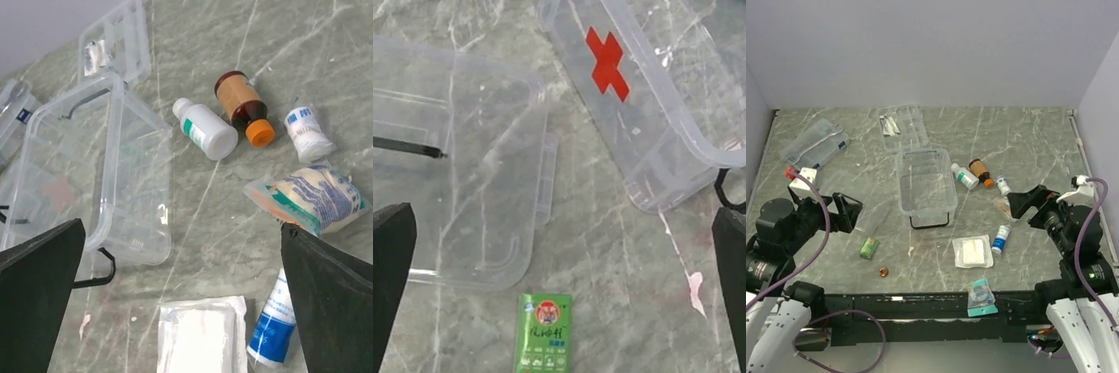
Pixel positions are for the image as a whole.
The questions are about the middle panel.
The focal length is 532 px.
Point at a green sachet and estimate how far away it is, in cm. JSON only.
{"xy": [542, 340], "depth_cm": 33.8}
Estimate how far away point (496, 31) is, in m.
0.435
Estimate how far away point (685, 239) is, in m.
0.408
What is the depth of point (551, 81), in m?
0.431
